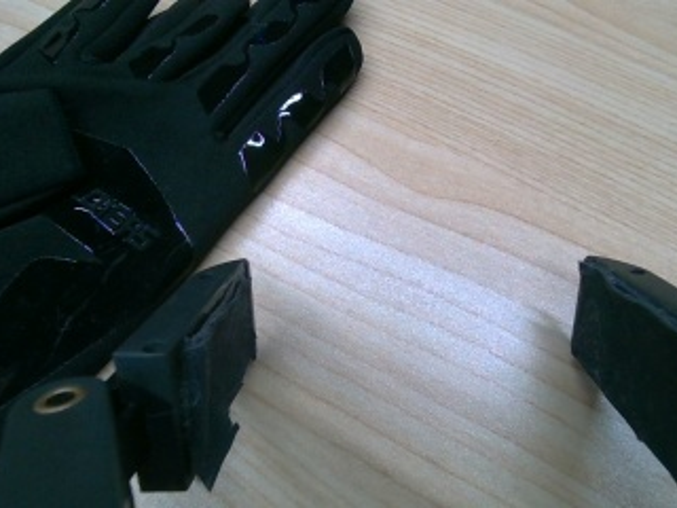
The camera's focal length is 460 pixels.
Given the surface at column 436, row 426 and the surface at column 39, row 180, return the one farther from the camera.
When the surface at column 436, row 426 and the surface at column 39, row 180 are compared by camera distance, the farther is the surface at column 39, row 180.
What depth does the camera see the surface at column 527, row 282 at? Use m.
The range from the camera to the surface at column 527, row 282 is 0.115 metres.
What's the distance to the surface at column 96, row 263 from the camera position? Use m.
In camera coordinates, the surface at column 96, row 263 has a depth of 0.121 metres.
